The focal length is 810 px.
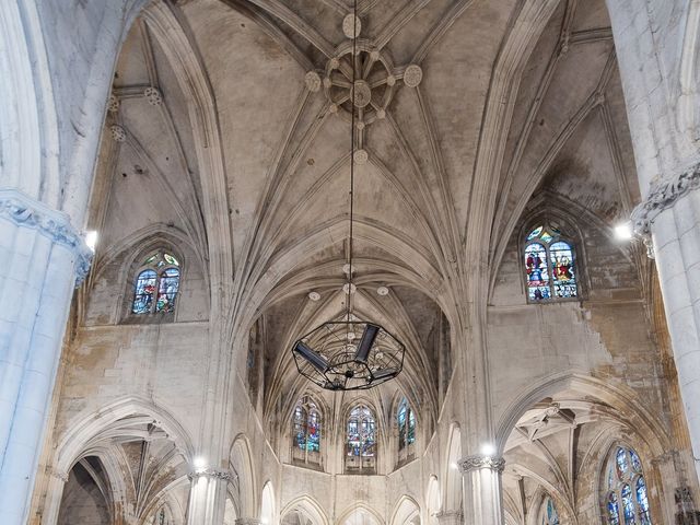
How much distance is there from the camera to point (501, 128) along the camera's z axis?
19406mm

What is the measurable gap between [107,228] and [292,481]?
482 inches

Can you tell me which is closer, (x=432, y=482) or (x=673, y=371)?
(x=673, y=371)

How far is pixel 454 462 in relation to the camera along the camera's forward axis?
22.8 metres

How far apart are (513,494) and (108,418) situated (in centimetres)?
1492

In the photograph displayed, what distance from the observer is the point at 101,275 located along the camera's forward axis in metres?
21.9

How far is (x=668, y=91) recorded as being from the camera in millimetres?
8859

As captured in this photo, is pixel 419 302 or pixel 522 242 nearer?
pixel 522 242

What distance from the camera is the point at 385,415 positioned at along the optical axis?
105 ft

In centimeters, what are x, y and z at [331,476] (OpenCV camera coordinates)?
(-68, 805, 3061)

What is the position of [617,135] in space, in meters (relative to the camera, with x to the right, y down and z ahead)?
(6.47, -3.08, 19.66)

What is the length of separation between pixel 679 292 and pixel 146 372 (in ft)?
48.3

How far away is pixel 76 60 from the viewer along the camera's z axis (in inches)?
399

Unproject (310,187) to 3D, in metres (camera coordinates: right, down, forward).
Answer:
(-1.06, -1.99, 21.59)

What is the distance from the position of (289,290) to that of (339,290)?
98.5 inches

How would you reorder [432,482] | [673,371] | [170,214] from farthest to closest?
[432,482]
[170,214]
[673,371]

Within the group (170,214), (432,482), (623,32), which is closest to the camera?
(623,32)

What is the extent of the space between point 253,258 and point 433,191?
5.00 metres

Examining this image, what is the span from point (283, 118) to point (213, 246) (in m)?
3.70

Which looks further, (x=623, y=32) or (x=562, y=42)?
(x=562, y=42)

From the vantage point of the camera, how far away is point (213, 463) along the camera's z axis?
18359 mm

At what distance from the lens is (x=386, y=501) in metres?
30.0

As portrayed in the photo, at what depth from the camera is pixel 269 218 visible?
2128cm
